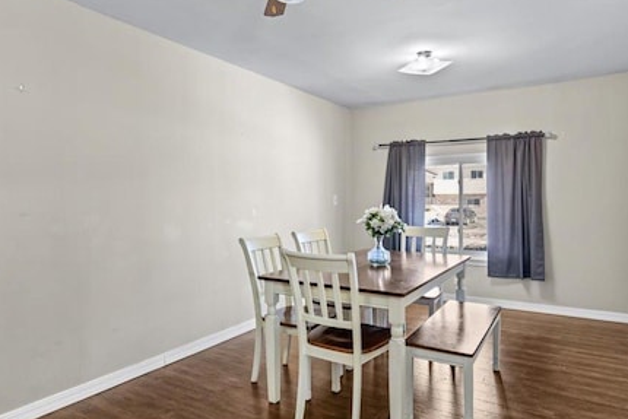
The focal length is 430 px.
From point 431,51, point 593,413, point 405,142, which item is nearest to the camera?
point 593,413

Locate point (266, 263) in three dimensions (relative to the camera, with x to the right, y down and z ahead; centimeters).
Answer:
(-36, 40, 322)

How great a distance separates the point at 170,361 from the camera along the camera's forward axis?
3.38 metres

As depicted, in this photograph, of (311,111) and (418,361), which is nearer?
(418,361)

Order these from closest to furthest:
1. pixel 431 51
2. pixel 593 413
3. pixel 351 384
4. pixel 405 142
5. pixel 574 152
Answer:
1. pixel 593 413
2. pixel 351 384
3. pixel 431 51
4. pixel 574 152
5. pixel 405 142

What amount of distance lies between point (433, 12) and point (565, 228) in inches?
118

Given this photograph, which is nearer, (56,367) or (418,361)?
(56,367)

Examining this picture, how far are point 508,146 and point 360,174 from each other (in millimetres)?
1916

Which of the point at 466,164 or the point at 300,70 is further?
the point at 466,164

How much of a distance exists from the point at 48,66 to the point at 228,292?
90.5 inches

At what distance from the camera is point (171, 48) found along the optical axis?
3427 mm

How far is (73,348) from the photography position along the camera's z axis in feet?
9.06

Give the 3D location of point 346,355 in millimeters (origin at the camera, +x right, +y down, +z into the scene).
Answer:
(177, 792, 2334)

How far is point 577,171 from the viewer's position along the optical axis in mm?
4550

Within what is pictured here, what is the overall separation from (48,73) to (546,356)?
409 centimetres

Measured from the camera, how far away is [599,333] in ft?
13.1

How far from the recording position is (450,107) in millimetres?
5227

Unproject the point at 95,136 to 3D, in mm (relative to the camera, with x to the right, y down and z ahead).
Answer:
(-1483, -496, 2904)

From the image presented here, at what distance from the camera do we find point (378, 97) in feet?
17.3

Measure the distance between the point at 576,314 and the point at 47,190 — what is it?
495 centimetres

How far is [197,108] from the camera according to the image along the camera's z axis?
368 cm

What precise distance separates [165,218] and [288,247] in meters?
1.65

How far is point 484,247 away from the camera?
517cm
